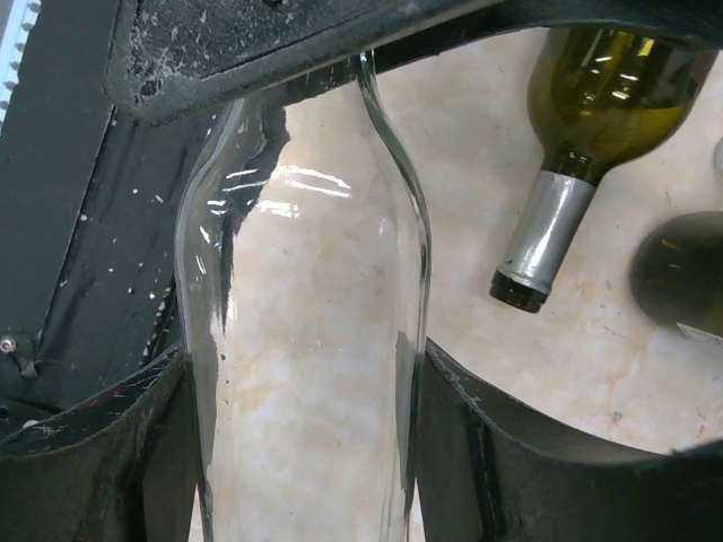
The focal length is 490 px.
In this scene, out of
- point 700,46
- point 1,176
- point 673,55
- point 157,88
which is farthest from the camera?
point 1,176

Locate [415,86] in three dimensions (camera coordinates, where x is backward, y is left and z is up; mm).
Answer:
(-276, -29, 103)

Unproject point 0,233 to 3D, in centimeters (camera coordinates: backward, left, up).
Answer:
(-25.8, 20.3, 2.1)

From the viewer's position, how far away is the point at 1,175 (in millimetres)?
254

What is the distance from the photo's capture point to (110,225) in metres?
0.27

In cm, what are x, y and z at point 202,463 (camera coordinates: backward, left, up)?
(-11.9, 4.0, -4.8)

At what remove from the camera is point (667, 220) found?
303mm

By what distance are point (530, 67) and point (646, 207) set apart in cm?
10.8

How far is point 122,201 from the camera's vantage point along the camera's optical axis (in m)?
0.27

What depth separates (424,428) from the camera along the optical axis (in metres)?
0.12

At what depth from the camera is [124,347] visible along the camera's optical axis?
0.913ft

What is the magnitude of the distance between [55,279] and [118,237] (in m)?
0.04

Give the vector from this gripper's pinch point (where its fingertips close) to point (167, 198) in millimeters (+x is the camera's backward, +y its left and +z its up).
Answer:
(-121, 94, 63)

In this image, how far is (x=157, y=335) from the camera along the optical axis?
0.28 m

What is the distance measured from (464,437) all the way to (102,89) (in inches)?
10.39

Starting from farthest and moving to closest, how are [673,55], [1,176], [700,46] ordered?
[1,176], [673,55], [700,46]

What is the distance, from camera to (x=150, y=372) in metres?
0.11

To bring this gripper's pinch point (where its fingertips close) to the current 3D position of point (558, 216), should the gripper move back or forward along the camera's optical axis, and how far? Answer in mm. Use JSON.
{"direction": "forward", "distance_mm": 95}

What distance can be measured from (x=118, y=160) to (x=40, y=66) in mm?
63

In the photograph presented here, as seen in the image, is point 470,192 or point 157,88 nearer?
point 157,88

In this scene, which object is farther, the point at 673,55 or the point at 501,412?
the point at 673,55

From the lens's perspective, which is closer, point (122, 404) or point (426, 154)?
point (122, 404)

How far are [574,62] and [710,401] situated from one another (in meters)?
0.23

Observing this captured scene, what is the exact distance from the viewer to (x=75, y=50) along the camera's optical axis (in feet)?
0.82

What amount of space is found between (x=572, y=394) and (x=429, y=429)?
0.777ft

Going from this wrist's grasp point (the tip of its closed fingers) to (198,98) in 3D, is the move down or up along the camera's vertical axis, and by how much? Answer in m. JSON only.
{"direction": "up", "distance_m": 0.050}

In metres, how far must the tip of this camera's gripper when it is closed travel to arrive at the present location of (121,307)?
0.18
